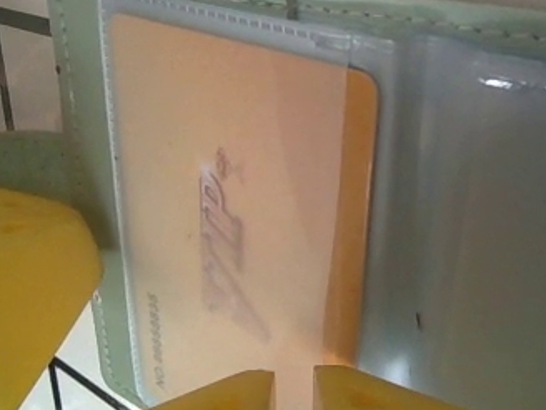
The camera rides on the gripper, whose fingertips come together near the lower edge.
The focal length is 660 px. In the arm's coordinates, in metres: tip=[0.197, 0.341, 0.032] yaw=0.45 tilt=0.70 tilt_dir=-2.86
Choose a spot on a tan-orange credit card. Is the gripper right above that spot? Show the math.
Tan-orange credit card: pixel (242, 142)
Spot straight below the gripper: (348, 355)
Gap right in the image ≈ -0.021 m
Gap up in the image ≈ 0.031 m
Image right, in the arm's axes = (cos(yaw), sin(yaw)) = (cos(0.45), sin(0.45)) = (0.900, 0.435)
Image up, in the arm's axes = (-sin(yaw), cos(yaw)) = (-0.435, 0.900)
Move = gap right × image right + gap up × image up = -0.021 × (0.900, 0.435) + 0.031 × (-0.435, 0.900) = (-0.032, 0.019) m
Goal = tip + move = (0.197, 0.341) + (-0.032, 0.019) = (0.165, 0.360) m
Distance to move = √((-0.032)² + 0.019²) = 0.037 m
Lined up (within 0.02 m)? 0.037 ≥ 0.02, so no
